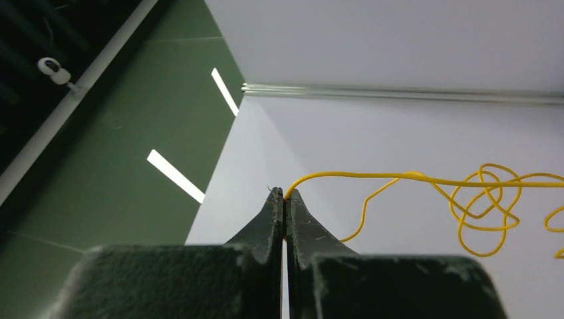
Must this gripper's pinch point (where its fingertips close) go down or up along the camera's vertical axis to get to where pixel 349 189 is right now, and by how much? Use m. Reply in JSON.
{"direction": "down", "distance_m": 0.060}

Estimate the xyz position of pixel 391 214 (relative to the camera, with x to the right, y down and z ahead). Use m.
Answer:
(0.260, 0.136, 0.713)

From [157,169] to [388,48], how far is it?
97.7 cm

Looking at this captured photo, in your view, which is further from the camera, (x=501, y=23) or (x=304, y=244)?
(x=501, y=23)

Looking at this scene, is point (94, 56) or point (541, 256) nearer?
point (541, 256)

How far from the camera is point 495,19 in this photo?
2.048ft

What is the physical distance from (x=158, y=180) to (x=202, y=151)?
0.683 ft

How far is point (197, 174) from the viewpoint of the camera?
1138mm

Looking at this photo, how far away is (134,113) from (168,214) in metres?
0.644

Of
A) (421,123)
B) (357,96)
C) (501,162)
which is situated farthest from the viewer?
(357,96)

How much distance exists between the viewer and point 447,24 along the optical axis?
0.660 metres

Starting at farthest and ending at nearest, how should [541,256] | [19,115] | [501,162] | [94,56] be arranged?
[94,56] → [19,115] → [501,162] → [541,256]

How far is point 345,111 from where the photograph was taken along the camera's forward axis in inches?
35.67

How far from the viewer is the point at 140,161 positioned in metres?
1.239

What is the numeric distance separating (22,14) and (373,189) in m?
1.754

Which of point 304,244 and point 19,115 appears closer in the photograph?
point 304,244

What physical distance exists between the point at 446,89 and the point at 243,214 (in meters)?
0.685

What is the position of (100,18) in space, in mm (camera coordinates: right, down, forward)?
(-1074, -816, 1639)

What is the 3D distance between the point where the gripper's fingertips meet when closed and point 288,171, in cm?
69.4

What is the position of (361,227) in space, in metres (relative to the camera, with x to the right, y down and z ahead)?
(0.185, 0.169, 0.711)

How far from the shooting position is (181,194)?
1102 millimetres

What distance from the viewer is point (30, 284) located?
1.021m

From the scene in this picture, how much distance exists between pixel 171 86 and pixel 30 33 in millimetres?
676

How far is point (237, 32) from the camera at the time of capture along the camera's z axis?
84.1 centimetres

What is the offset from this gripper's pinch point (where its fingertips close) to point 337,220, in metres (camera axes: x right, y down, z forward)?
(0.130, 0.137, 0.588)

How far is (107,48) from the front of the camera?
165.6 centimetres

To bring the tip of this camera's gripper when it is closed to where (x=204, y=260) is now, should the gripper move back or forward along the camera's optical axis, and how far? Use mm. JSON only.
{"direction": "back", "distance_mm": 114}
